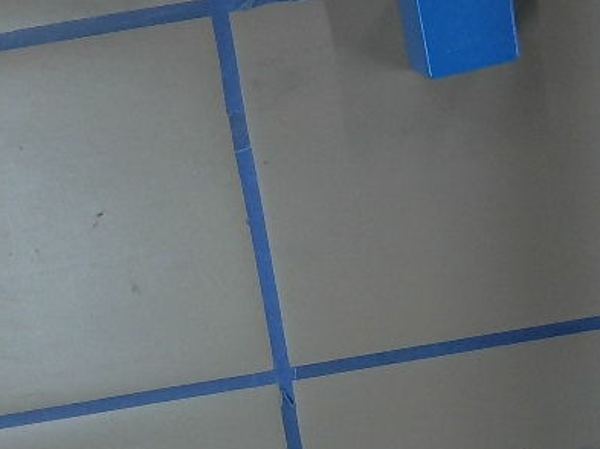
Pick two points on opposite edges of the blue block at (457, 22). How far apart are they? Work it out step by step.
Real size: about 5.8 cm
Edges: (405, 34), (513, 11)
Apparent size = sqrt((513 - 405)^2 + (34 - 11)^2) = 110 px
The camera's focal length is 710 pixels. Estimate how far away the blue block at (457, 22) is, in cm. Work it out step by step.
Depth = focal length * real size / apparent size = 710 * 5.8 / 110 = 37.4 cm
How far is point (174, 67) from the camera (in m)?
0.414
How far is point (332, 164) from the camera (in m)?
0.435
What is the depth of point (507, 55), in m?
0.374
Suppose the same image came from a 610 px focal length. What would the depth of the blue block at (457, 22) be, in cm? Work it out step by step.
Depth = focal length * real size / apparent size = 610 * 5.8 / 110 = 32.2 cm
